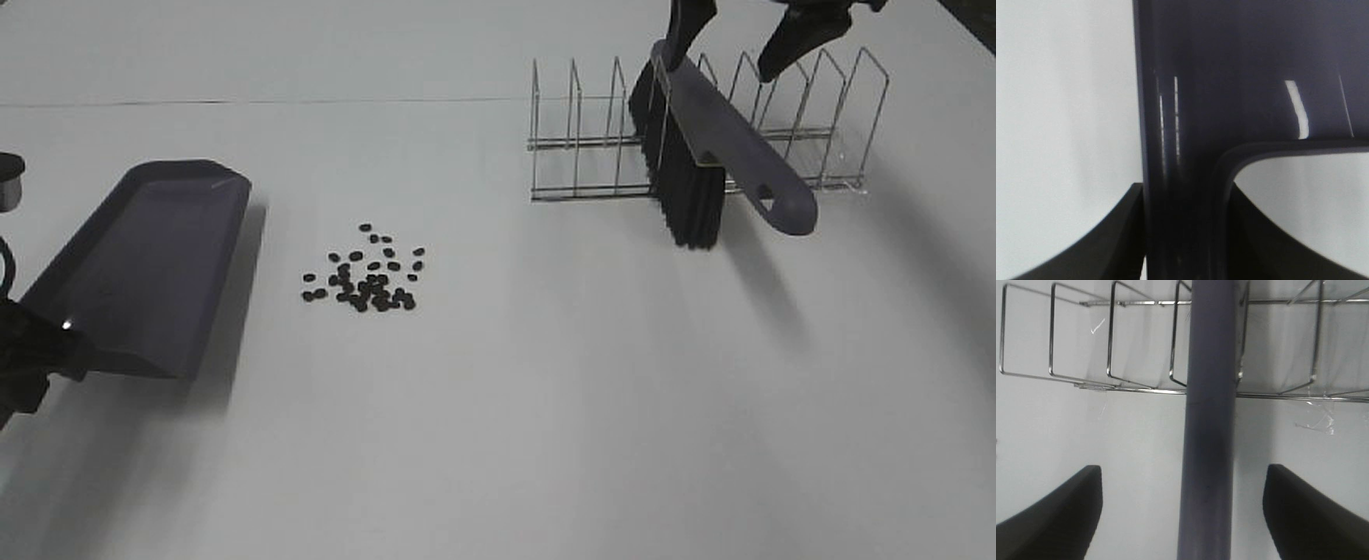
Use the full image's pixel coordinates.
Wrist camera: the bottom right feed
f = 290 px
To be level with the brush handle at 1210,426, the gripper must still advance 2 inches.
